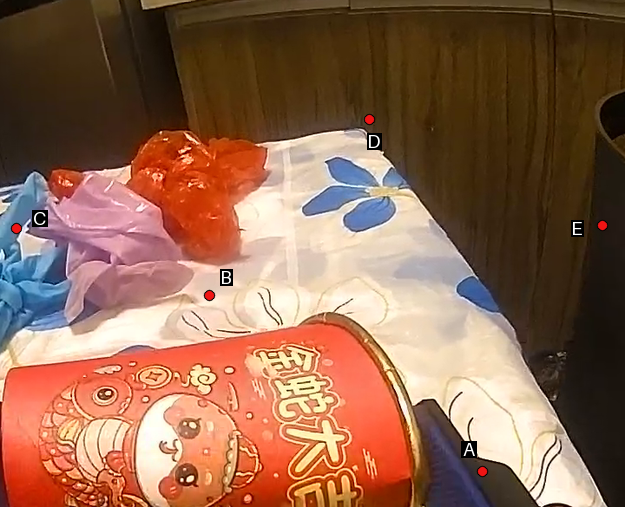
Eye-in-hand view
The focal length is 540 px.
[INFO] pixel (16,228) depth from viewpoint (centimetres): 23.5
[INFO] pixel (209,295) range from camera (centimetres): 25.5
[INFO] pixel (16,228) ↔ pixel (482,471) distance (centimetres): 23.5
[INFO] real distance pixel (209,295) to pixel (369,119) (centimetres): 61.0
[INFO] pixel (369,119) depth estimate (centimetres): 80.5
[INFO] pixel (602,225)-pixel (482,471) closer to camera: pixel (482,471)
